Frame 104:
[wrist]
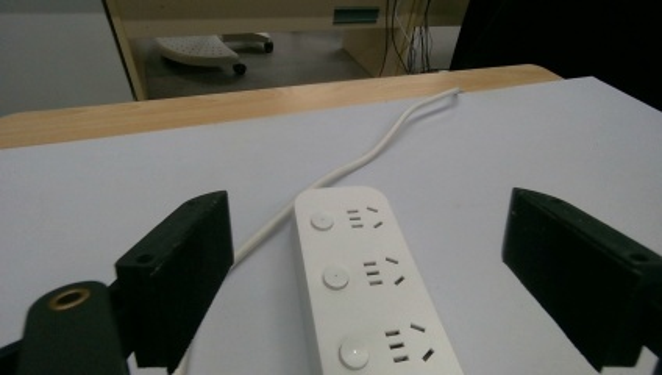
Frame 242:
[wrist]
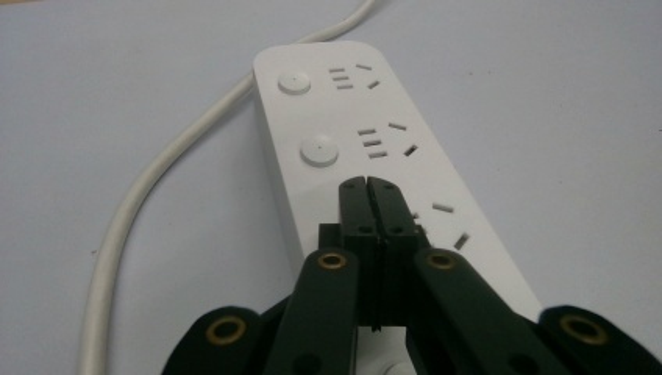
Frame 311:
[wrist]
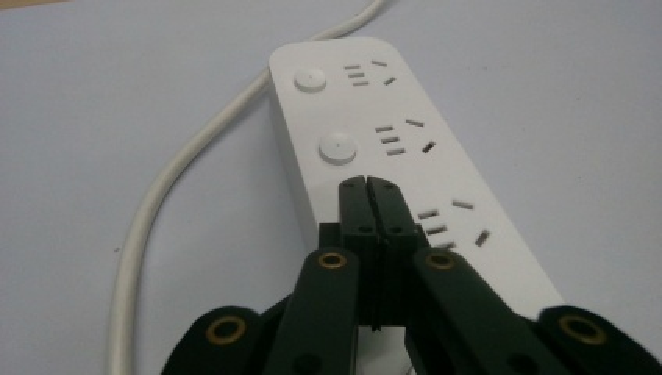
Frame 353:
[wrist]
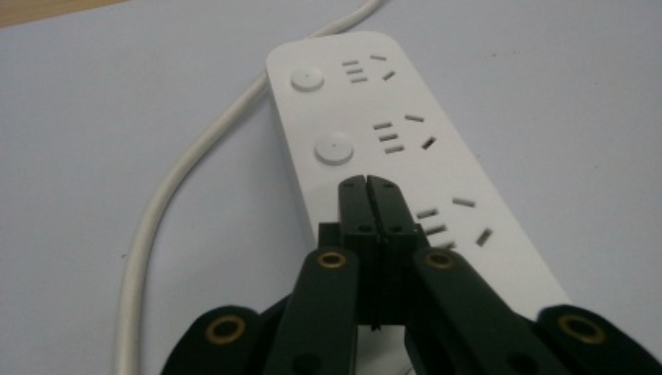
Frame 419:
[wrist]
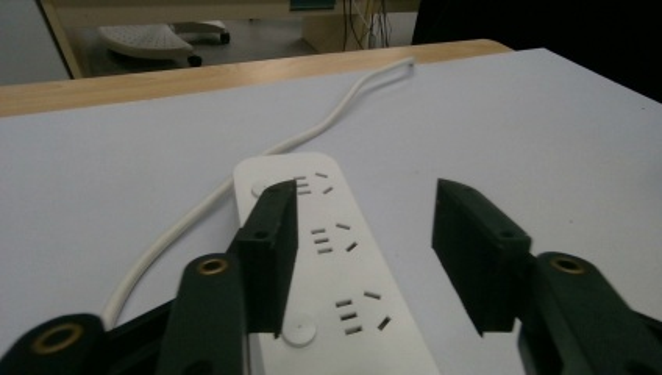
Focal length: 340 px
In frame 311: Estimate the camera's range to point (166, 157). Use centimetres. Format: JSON {"answer_cm": 16.2}
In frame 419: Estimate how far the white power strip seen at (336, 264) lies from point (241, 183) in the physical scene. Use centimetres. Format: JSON {"answer_cm": 7.5}
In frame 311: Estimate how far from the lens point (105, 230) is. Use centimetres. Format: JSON {"answer_cm": 13.8}
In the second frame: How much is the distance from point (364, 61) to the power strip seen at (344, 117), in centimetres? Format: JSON {"answer_cm": 4.3}
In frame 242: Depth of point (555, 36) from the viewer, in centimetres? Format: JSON {"answer_cm": 26.9}
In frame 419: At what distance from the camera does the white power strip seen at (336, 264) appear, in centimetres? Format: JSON {"answer_cm": 16.7}
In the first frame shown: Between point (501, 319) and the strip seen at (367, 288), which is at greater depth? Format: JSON {"answer": "point (501, 319)"}
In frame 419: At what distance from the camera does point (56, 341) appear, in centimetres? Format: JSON {"answer_cm": 5.5}
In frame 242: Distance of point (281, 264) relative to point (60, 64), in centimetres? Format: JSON {"answer_cm": 17.8}
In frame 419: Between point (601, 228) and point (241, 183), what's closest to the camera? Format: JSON {"answer": "point (241, 183)"}
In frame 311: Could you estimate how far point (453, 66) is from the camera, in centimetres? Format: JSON {"answer_cm": 22.3}
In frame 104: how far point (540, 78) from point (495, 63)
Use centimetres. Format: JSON {"answer_cm": 85.9}
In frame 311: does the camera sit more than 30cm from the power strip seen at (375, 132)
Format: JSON {"answer": false}
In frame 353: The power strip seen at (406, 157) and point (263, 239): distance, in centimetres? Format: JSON {"answer_cm": 6.8}
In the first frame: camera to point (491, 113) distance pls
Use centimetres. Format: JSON {"answer_cm": 41.9}
